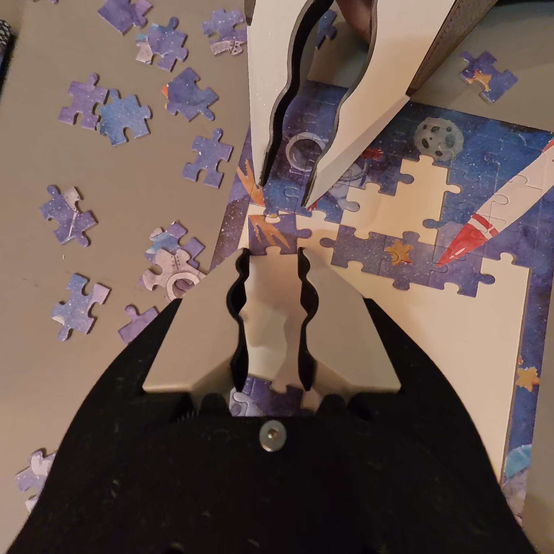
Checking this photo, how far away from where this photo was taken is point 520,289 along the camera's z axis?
0.15 metres

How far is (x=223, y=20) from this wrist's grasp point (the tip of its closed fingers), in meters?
0.18

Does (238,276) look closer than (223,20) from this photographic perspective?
Yes

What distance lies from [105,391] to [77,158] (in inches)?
6.96

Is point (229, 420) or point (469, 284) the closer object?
point (229, 420)

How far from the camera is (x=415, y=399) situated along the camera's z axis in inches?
2.39

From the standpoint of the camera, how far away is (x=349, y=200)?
0.16m

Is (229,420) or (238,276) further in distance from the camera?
(238,276)

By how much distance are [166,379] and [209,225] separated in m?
0.11

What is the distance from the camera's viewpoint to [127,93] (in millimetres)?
167

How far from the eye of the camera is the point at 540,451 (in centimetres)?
14.0

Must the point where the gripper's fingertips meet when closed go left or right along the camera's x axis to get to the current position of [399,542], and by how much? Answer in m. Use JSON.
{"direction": "right", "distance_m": 0.020}

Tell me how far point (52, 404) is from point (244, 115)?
0.748 ft

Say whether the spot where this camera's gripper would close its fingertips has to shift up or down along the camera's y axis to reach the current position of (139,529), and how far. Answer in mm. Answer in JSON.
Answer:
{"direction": "down", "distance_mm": 56}

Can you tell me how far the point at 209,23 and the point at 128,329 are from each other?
224mm

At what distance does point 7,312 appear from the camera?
0.15 m

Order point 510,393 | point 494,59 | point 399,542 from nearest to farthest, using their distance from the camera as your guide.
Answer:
point 399,542 → point 510,393 → point 494,59

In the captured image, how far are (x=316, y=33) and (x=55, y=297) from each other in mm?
250

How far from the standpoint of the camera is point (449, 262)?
0.15 metres

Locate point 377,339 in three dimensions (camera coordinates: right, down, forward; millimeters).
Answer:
(33, 21, 77)

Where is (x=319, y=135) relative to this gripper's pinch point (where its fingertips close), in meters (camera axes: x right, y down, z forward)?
(0.029, -0.084, 0.008)

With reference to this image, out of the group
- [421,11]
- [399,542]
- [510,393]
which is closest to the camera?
[399,542]

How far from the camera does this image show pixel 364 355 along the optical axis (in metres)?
0.07

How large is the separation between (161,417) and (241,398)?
0.10m

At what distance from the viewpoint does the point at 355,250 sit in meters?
0.15

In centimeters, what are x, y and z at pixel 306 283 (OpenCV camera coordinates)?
(1.4, 0.3, 10.7)

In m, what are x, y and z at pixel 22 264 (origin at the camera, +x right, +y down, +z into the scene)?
(-0.169, -0.008, 0.154)
